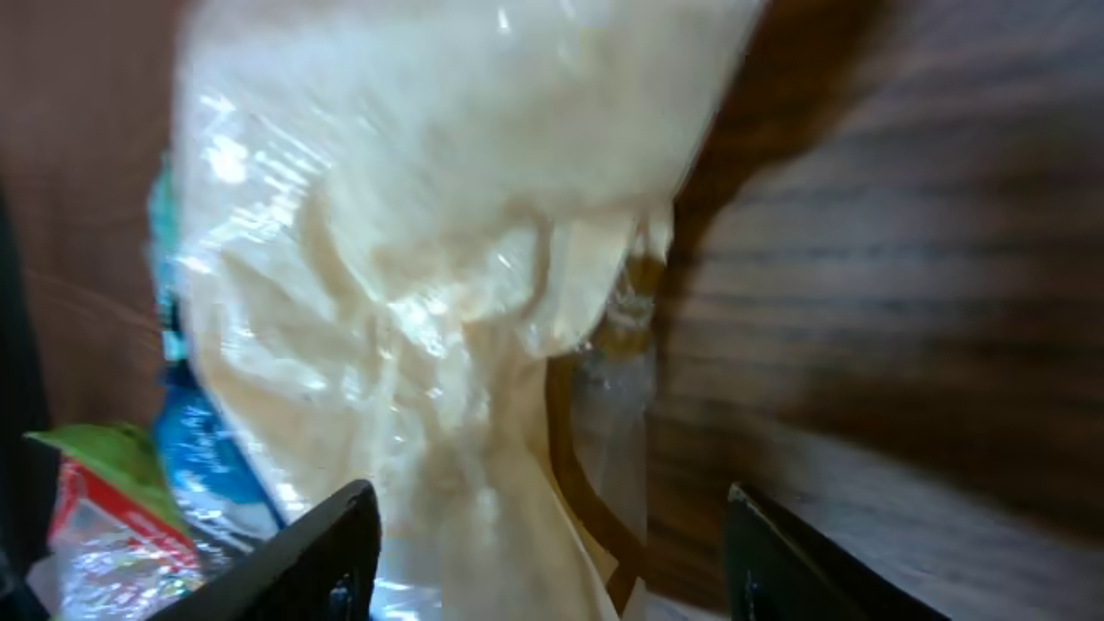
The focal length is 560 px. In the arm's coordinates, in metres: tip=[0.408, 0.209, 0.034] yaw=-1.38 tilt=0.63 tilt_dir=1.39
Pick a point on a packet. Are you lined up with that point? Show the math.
Packet: pixel (447, 259)
Where the gripper would land if it went straight down: (649, 427)
Error right in the image ≈ -0.026 m
Error up in the image ≈ 0.041 m
Image right, in the arm's axes = (cos(yaw), sin(yaw)) = (cos(-1.38), sin(-1.38)) = (0.190, -0.982)
Image up, in the arm's axes = (-sin(yaw), cos(yaw)) = (0.982, 0.190)
Move = error right * image right + error up * image up = -0.026 * (0.190, -0.982) + 0.041 * (0.982, 0.190) = (0.035, 0.033) m
Goal = tip + move = (0.408, 0.209) + (0.035, 0.033) = (0.443, 0.242) m
Length of the move = sqrt(0.035^2 + 0.033^2) = 0.048 m
Lined up (within 0.02 m)? 0.048 >= 0.02, so no
